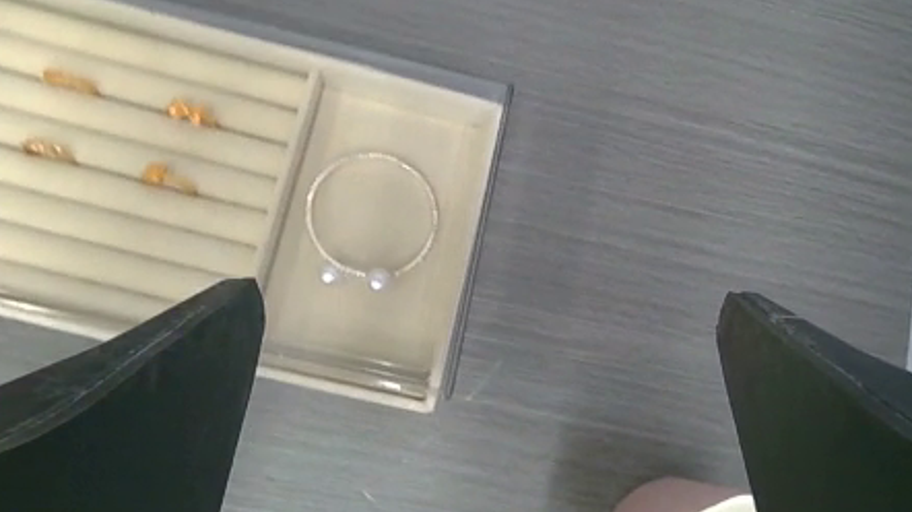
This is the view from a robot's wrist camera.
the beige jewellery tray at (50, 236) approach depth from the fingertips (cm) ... 11.6
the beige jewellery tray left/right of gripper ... left
